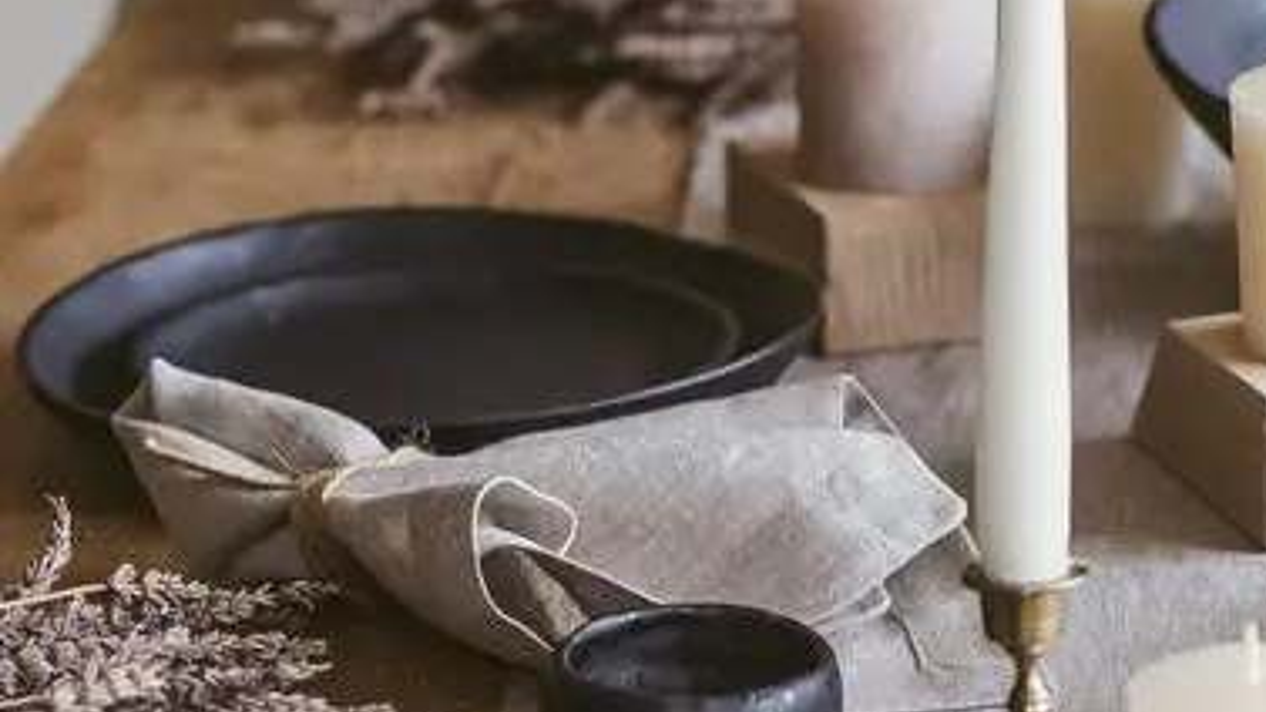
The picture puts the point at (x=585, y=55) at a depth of 2.60 m.
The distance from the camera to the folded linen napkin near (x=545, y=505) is 1.96 m.
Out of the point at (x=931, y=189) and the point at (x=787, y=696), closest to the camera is the point at (x=787, y=696).
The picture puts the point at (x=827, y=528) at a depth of 1.99 m.
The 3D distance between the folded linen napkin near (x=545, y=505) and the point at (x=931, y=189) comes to 0.36 m.
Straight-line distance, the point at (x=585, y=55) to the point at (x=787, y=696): 0.80 m.
